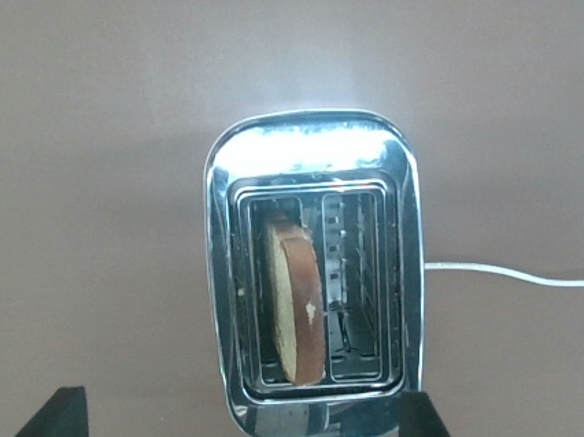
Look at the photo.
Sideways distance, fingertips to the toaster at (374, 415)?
For the toaster at (374, 415): 80 millimeters to the right.
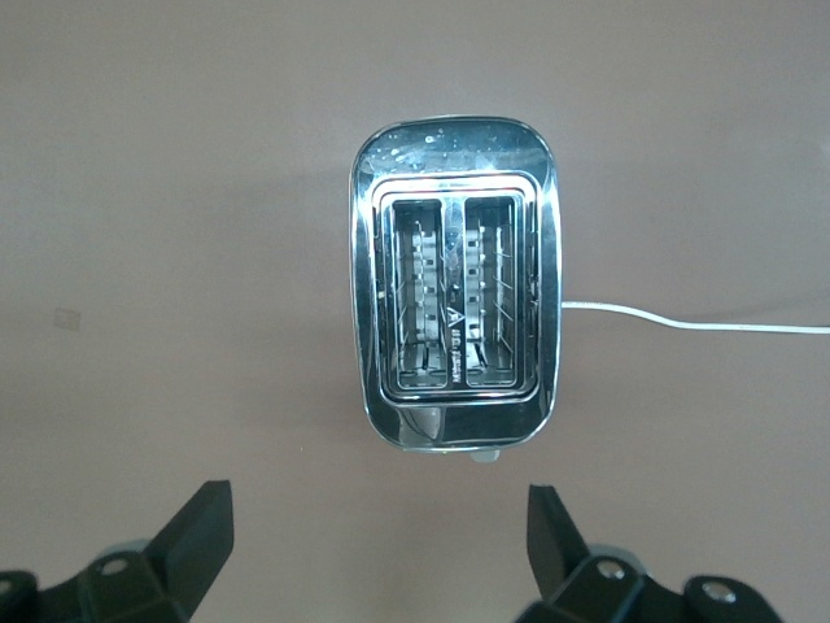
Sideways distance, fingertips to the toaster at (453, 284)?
For the toaster at (453, 284): 38 millimeters to the right.
